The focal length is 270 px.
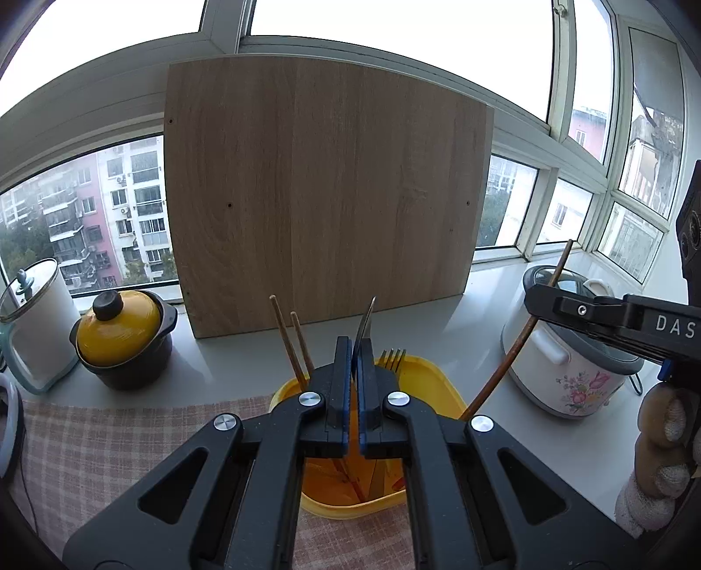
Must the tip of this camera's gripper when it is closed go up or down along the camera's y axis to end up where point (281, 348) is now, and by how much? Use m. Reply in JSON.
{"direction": "down", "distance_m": 0.075}

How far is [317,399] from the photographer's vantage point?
0.078m

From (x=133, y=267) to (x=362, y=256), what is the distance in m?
0.452

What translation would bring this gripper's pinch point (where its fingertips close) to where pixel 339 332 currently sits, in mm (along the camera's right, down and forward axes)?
(-20, 57, 314)

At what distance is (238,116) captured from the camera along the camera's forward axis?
27.5 cm

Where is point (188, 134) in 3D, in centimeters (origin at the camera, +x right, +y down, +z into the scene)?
(-20.5, -17.8, 25.9)

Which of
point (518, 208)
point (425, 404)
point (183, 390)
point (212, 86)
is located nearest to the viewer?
point (425, 404)

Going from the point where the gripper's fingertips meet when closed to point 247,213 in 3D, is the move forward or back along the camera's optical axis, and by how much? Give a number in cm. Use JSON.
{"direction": "forward", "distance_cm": 20.5}

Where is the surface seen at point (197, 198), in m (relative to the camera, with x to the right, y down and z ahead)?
(-0.200, -0.102, 0.300)

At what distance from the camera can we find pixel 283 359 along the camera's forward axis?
0.380 m

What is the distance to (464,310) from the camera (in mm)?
531

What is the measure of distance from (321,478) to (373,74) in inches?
20.21

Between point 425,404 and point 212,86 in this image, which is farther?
point 212,86

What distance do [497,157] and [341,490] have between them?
0.763 metres

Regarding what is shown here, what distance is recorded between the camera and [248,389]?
0.325 meters

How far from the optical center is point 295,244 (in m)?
0.382

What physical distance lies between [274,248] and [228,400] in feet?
0.727

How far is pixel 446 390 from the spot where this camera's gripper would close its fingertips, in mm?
122

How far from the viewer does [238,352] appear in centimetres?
37.7

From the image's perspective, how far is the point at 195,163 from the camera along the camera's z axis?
0.280 metres

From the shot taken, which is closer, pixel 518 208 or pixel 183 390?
pixel 183 390

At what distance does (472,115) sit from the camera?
39.3 centimetres

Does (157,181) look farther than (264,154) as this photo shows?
Yes

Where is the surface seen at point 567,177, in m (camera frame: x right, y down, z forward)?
(0.802, -0.371, 0.715)

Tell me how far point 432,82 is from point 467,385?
0.490 m

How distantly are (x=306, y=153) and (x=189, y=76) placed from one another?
199 millimetres

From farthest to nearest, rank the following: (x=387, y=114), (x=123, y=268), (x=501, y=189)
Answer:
(x=501, y=189) → (x=123, y=268) → (x=387, y=114)
